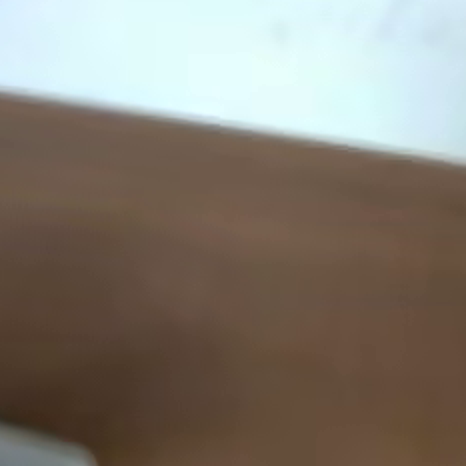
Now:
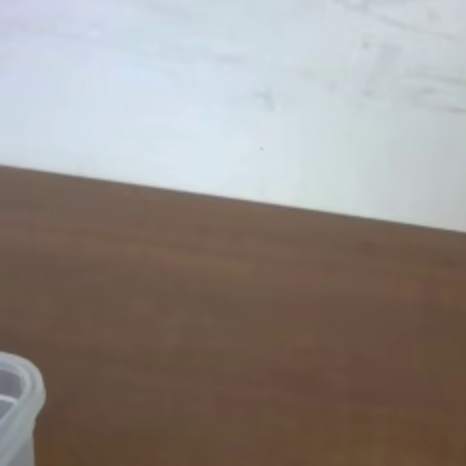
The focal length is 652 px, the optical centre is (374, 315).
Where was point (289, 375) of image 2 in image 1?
[299, 360]
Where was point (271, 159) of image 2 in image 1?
[285, 94]
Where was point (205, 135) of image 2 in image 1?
[218, 69]
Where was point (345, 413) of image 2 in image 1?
[347, 401]
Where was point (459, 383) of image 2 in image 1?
[450, 364]
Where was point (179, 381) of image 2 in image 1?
[204, 370]
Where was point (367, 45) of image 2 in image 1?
out of view
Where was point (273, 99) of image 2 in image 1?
[285, 36]
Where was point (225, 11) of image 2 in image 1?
out of view
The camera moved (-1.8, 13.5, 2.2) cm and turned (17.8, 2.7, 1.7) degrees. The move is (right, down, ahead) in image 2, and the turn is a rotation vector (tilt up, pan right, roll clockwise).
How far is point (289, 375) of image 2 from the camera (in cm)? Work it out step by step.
Same point in image 1: (299, 360)
Lens distortion: small
Corrected for the turn = (299, 360) rotated by (-17.8, -2.7, -1.7) degrees = (265, 579)
Disparity in y = 579 - 375 = 204 px
Pixels from centre = 579 - 315 = 264 px
Depth = (focal length × move down - pixels from centre × move ahead) / disparity = (652 × 13.5 - 264 × 2.2) / 204 = (8802 - 580.8) / 204 = 8221.2 / 204 = 40.3 cm
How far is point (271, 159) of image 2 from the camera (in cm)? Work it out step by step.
Same point in image 1: (285, 94)
Lens distortion: small
Corrected for the turn = (285, 94) rotated by (-17.8, -2.7, -1.7) degrees = (255, 307)
Disparity in y = 307 - 159 = 148 px
Pixels from centre = 307 - 315 = -8 px
Depth = (focal length × move down - pixels from centre × move ahead) / disparity = (652 × 13.5 - (-8) × 2.2) / 148 = (8802 - (-17.6)) / 148 = 8819.6 / 148 = 59.6 cm
